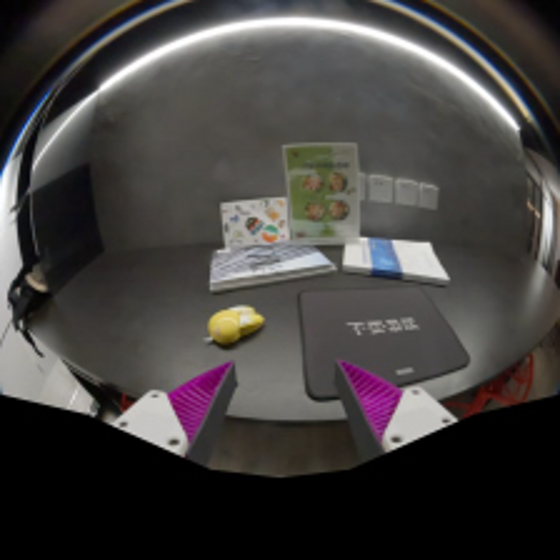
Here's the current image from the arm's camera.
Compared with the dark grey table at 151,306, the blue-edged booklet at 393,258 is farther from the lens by 11.4 cm.
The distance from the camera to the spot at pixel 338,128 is 55.1 cm.
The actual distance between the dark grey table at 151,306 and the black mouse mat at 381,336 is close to 47.1 cm.
